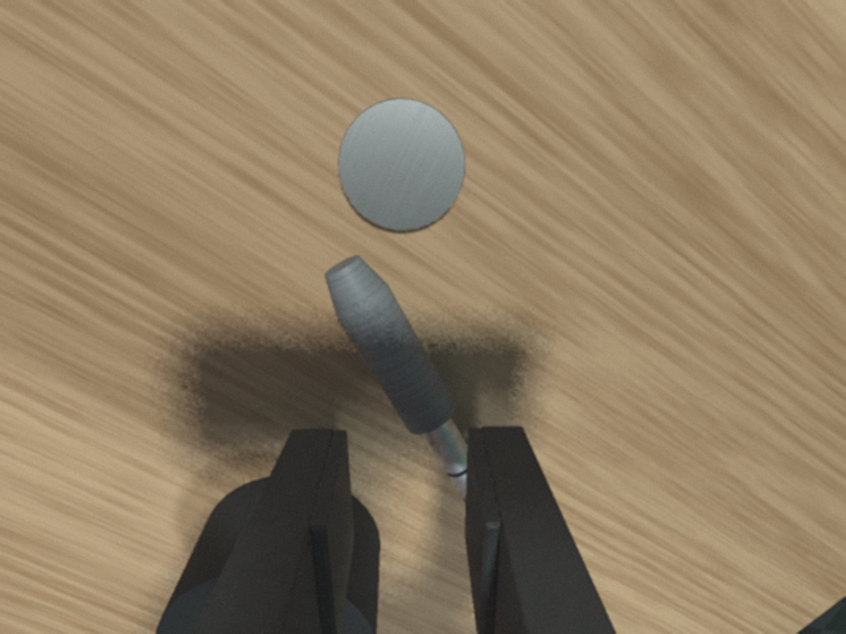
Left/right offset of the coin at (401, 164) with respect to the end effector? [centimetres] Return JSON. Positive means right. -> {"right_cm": -0.1}
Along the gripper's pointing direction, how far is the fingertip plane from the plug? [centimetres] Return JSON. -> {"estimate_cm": 1.1}
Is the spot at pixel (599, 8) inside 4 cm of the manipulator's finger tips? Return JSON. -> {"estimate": false}
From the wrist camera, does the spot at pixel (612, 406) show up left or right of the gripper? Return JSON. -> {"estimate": "right"}
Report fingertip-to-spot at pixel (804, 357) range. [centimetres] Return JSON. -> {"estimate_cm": 8.5}
